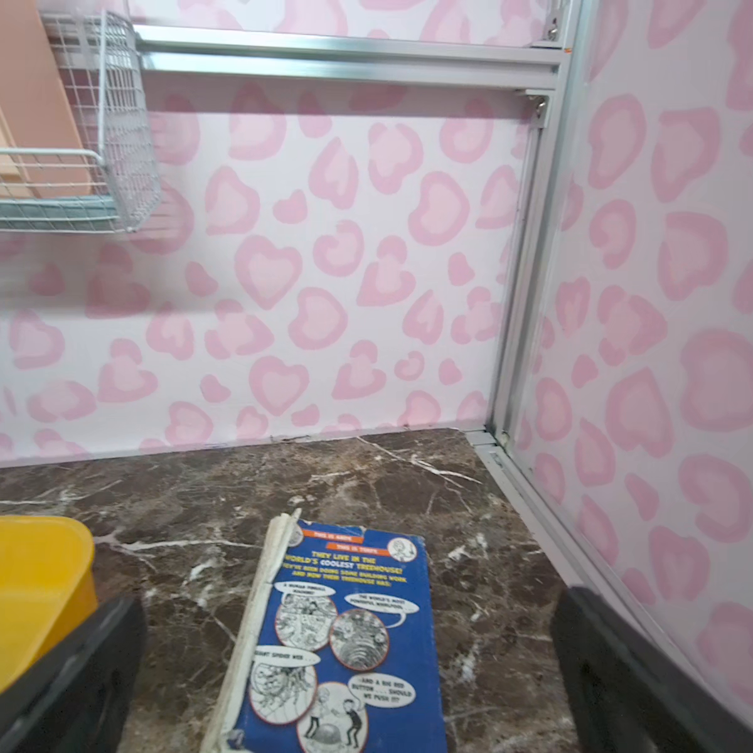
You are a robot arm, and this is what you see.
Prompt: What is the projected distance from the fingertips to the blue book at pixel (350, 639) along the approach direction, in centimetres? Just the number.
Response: 11.0

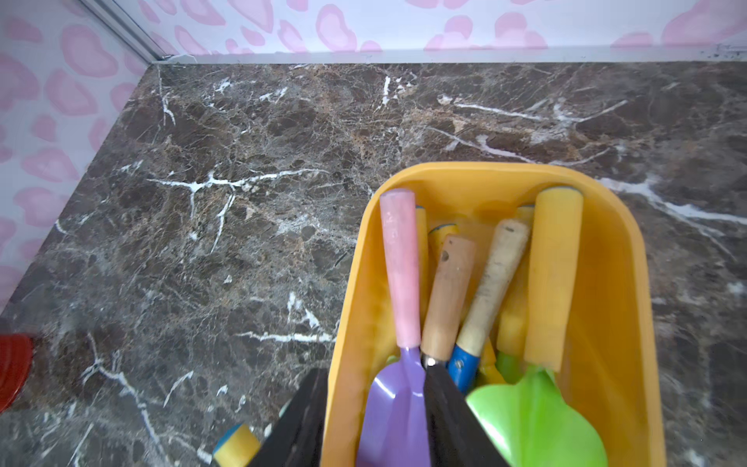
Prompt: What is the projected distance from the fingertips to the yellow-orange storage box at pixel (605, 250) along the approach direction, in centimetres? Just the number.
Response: 7.9

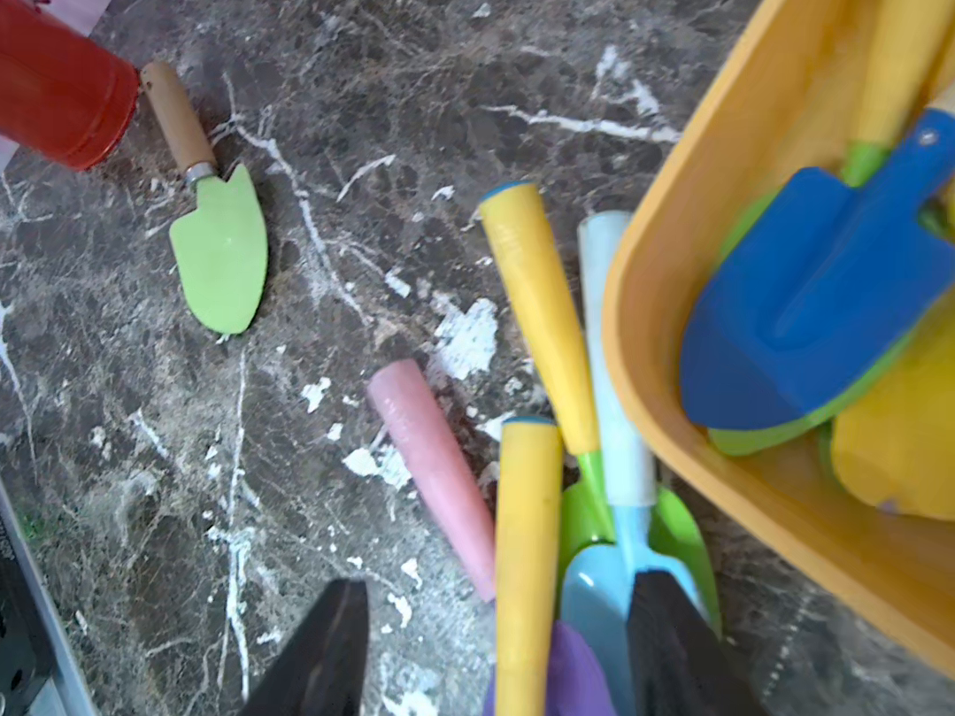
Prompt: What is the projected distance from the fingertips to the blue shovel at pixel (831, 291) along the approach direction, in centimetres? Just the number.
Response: 11.5

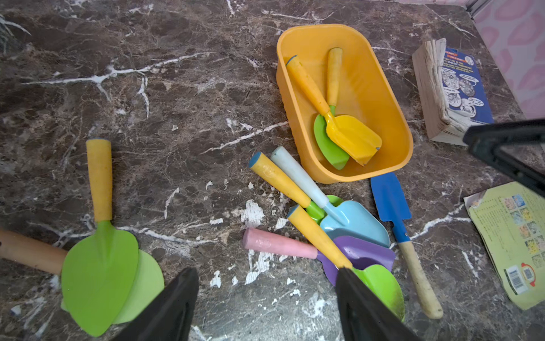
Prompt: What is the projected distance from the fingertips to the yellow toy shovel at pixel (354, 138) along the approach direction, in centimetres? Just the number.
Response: 23.6

